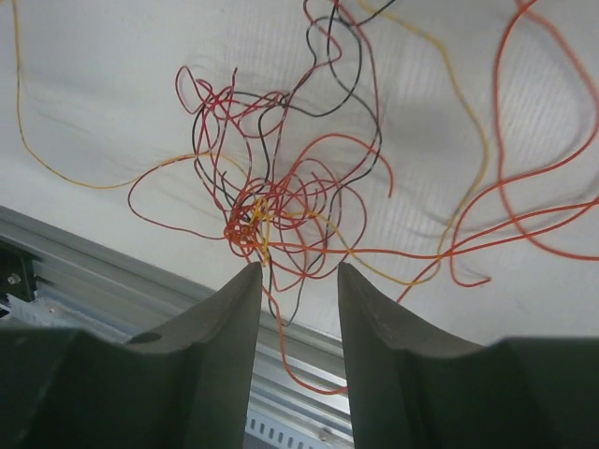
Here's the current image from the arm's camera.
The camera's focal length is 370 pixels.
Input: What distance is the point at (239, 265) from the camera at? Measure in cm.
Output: It's 33 cm away.
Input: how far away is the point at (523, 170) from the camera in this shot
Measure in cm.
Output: That's 23 cm.
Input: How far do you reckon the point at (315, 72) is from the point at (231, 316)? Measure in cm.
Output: approx 20 cm
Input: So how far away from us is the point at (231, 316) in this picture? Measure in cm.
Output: That's 9 cm.
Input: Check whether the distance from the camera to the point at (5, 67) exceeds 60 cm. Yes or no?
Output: No.
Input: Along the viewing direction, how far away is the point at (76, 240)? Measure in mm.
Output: Around 389 mm.
